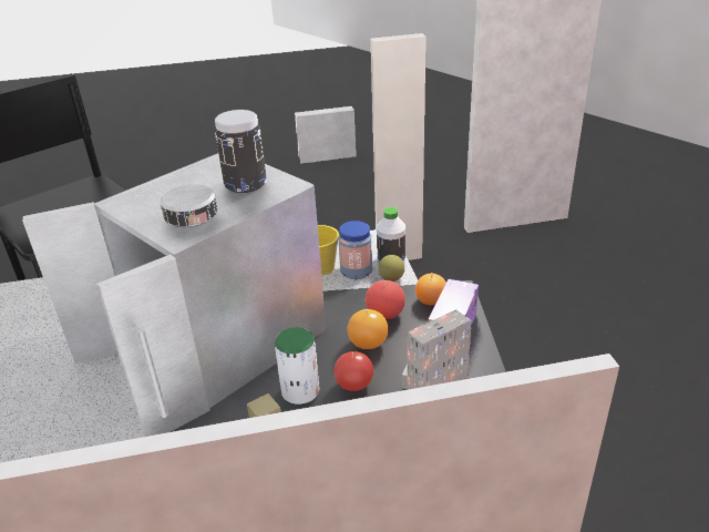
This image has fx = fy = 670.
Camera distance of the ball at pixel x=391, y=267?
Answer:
around 139.7 centimetres
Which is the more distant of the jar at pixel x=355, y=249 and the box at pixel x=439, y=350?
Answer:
the jar
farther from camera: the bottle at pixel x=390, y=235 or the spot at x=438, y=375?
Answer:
the bottle at pixel x=390, y=235
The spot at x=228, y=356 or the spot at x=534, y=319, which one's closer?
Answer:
the spot at x=228, y=356
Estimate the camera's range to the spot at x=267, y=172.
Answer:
around 118.6 centimetres
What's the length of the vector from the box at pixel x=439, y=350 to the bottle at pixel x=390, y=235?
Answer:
around 43.9 centimetres
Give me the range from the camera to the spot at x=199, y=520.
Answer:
around 67.8 centimetres
